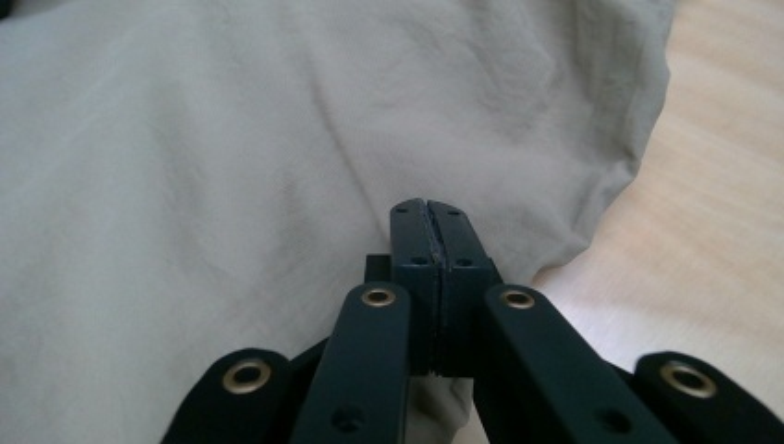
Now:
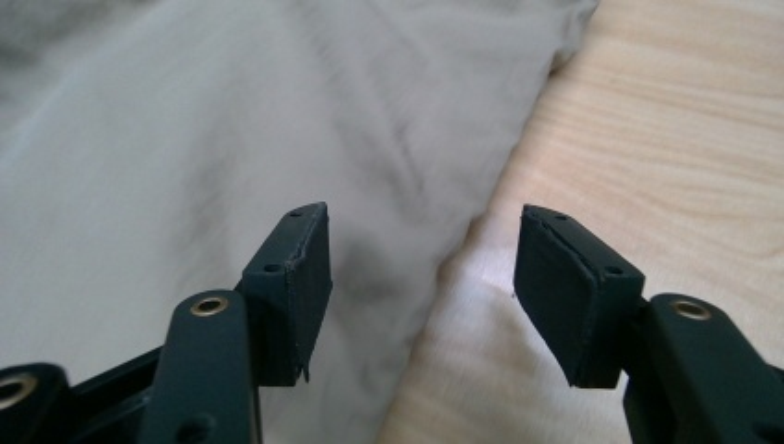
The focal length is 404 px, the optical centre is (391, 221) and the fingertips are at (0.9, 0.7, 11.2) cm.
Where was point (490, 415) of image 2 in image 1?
out of view
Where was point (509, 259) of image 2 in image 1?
[614, 319]
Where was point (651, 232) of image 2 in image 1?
[775, 315]
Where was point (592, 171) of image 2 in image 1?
[707, 228]
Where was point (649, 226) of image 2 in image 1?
[772, 305]
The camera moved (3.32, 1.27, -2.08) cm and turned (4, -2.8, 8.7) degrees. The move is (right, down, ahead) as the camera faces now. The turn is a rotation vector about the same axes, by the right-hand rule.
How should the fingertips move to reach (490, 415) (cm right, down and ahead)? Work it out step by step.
Match in image 1: out of view, so can't triangulate
Depth by eye ≈ 10.4 cm
Right of the camera = (x - centre x) × depth / focal length = (490 - 391) × 10.4 / 404 = 2.5 cm
Down from the camera = (y - centre y) × depth / focal length = (415 - 221) × 10.4 / 404 = 5.0 cm
Offset = (right, down, depth) - fingertips = (2.5, 5.0, 10.4) - (0.9, 0.7, 11.2) = (1.6, 4.3, -0.8) cm
Would the fingertips close on that exact spot? no
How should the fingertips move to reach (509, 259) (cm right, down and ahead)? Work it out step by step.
Match in image 1: (614, 319)
Lens distortion: small
With the camera's turn undone = (614, 319) rotated by (-4, 2.8, -8.7) degrees = (660, 314)
Shift in x = 660 - 509 = 151 px
Pixels from centre = 660 - 391 = 269 px
Depth = (focal length × move right - pixels from centre × move ahead) / shift = (404 × 3.32 - 269 × (-2.08)) / 151 = (1341.28 - (-559.52)) / 151 = 1900.8 / 151 = 12.6 cm
Right of the camera = (x - centre x) × depth / focal length = (509 - 391) × 12.6 / 404 = 3.7 cm
Down from the camera = (y - centre y) × depth / focal length = (259 - 221) × 12.6 / 404 = 1.2 cm
Offset = (right, down, depth) - fingertips = (3.7, 1.2, 12.6) - (0.9, 0.7, 11.2) = (2.8, 0.5, 1.4) cm
Would the fingertips close on that exact spot? maybe
